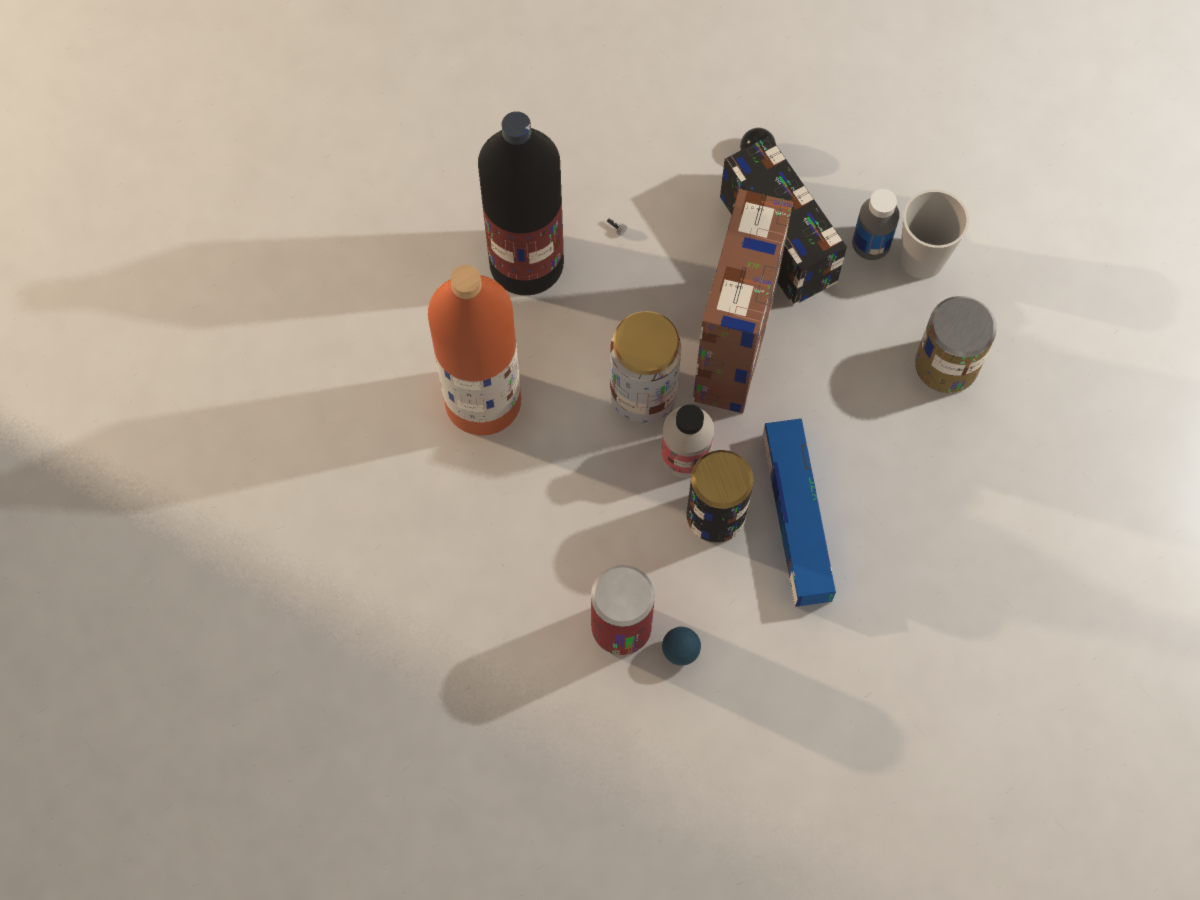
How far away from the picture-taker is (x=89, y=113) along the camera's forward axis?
2321 millimetres

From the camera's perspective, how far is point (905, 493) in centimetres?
214.4

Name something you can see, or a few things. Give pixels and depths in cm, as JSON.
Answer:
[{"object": "box", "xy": [807, 225], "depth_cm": 216.2}]

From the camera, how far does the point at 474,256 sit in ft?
7.38

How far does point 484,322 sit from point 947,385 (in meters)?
0.56

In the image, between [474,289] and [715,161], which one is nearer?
[474,289]

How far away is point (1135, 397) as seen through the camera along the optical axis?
218.7 cm

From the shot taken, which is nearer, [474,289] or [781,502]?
[474,289]

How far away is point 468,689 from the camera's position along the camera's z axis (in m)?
2.06

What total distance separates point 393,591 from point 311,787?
0.23 metres

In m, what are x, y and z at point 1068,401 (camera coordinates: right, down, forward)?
(0.536, -0.055, 2.185)

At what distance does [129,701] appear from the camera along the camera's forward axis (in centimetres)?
205.6

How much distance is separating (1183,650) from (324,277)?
1.06 meters

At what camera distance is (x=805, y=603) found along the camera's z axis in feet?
6.85

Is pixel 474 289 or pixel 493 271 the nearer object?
pixel 474 289

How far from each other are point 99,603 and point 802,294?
865mm

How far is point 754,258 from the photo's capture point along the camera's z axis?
201.0 centimetres

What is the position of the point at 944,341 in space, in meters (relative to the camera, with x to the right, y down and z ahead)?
(0.377, -0.119, 2.091)
